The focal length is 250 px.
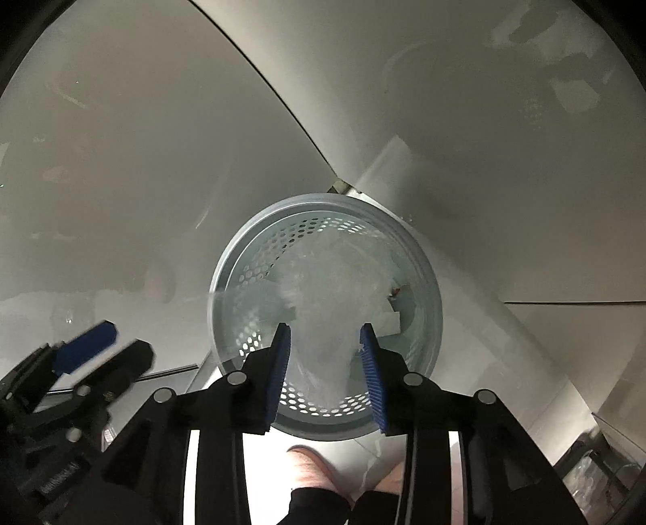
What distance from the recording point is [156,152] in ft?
0.559

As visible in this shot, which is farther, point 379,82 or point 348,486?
point 348,486

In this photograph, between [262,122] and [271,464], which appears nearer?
[262,122]

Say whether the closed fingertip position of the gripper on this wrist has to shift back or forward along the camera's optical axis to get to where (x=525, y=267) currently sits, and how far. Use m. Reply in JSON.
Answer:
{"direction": "forward", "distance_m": 0.041}

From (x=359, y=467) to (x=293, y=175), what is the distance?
608 millimetres

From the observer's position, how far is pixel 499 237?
175mm

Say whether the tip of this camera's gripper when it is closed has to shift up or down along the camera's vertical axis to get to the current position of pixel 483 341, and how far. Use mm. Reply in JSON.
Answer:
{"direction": "down", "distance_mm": 77}

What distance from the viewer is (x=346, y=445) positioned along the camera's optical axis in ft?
1.507

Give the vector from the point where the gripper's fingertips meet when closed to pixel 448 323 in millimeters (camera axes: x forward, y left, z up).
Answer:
(254, -211, -45)

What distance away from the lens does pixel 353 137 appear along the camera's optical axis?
0.717 feet

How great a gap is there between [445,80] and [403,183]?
17.5cm

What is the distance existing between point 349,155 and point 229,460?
1.023 ft

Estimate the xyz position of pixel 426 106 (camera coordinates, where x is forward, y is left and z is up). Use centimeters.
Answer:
(10.4, -5.5, 9.2)

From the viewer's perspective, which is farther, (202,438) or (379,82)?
(379,82)

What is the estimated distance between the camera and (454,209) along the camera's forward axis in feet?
0.671

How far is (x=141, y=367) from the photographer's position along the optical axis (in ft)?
0.319

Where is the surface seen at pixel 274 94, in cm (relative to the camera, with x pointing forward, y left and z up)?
(21.7, 5.4, 19.9)

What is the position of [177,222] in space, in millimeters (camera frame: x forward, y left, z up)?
(249, 171, 61)

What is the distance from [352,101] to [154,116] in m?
0.166

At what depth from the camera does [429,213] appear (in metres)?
0.265

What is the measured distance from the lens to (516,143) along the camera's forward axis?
7.5 cm

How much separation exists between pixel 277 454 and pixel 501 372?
1.754ft

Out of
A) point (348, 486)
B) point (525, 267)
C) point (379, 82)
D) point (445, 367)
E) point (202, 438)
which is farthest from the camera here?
point (348, 486)

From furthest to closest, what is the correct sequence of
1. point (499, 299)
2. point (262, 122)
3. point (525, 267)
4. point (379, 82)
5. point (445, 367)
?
point (445, 367) → point (499, 299) → point (262, 122) → point (525, 267) → point (379, 82)

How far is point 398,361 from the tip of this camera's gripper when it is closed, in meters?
0.050

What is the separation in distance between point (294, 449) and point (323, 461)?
0.076 meters

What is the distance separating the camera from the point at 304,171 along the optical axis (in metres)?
0.358
